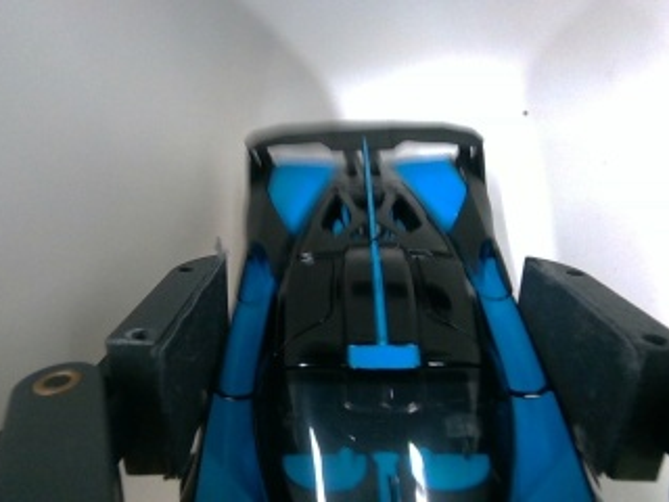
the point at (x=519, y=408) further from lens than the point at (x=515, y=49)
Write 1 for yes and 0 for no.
0
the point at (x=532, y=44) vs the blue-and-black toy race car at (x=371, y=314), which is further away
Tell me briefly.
Probably the point at (x=532, y=44).
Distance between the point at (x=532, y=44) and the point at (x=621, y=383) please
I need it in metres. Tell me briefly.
Looks like 0.147 m.
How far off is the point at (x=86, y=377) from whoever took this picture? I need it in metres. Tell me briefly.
Around 0.063 m.
